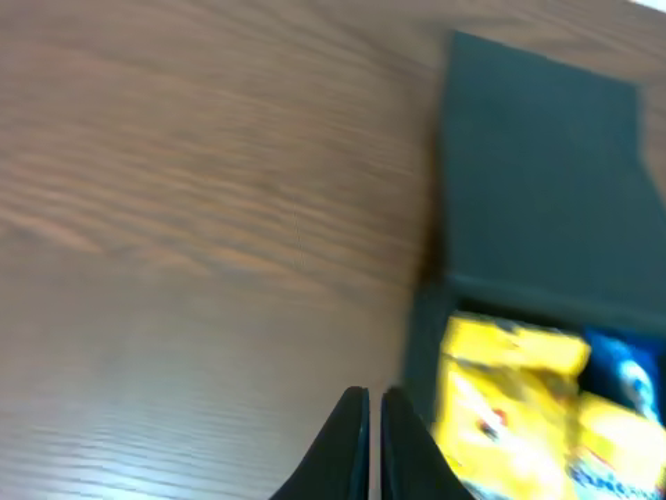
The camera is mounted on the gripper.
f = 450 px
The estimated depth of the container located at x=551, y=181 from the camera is 33.0 centimeters.
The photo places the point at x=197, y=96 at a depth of 34.9 centimeters.
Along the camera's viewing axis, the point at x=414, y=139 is 36.4 centimeters out.
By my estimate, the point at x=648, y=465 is 24.9 centimeters from the camera.
